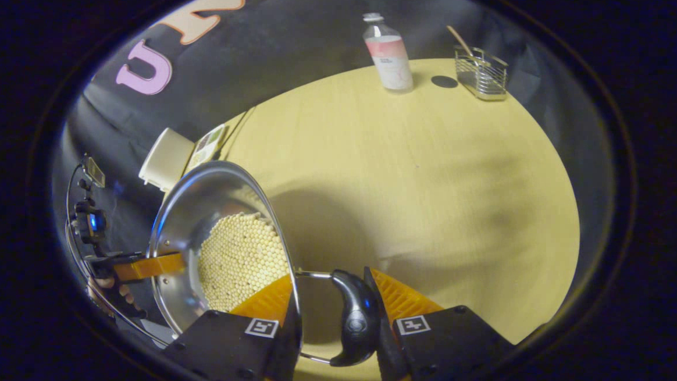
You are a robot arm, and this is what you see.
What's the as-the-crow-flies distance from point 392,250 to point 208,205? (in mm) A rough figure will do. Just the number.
249
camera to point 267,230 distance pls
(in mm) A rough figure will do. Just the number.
191
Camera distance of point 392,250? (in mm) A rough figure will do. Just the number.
192
